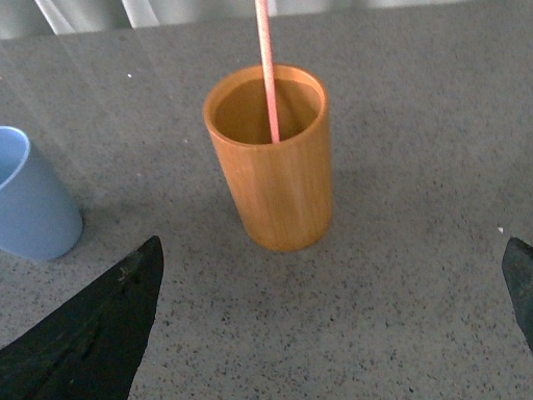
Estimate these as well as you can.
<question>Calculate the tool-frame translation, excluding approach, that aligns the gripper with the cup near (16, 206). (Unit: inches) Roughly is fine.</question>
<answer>Move the gripper 8 in left and 4 in down.</answer>
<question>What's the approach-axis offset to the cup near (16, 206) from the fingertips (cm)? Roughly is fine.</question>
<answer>Close to 16 cm.</answer>
